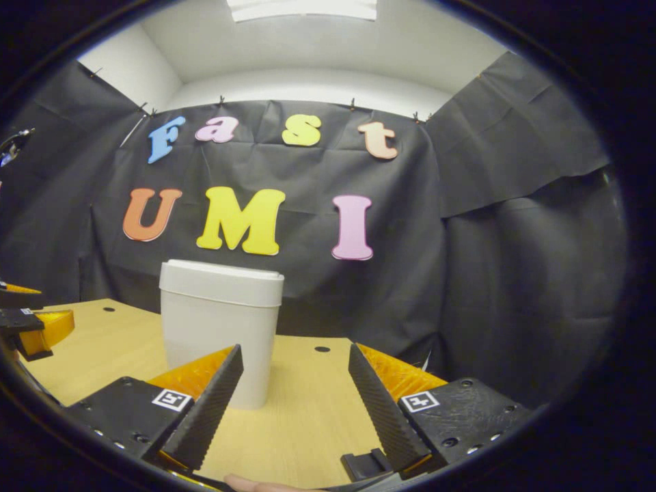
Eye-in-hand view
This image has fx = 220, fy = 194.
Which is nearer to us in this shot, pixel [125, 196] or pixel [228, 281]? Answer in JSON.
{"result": "pixel [228, 281]"}
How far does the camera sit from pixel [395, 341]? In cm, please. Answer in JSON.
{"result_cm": 81.5}
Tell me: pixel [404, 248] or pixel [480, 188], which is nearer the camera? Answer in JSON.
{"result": "pixel [480, 188]"}
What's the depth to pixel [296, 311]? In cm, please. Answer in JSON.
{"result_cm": 81.9}
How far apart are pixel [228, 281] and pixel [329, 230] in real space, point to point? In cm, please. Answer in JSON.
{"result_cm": 62.4}
